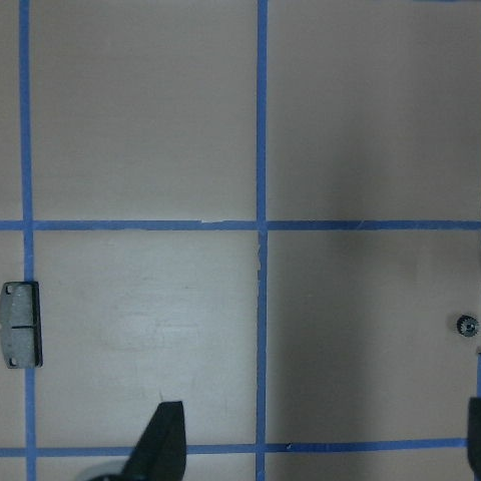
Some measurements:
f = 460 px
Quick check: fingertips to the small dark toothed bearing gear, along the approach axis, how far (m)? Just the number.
0.335
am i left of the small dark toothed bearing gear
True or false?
True
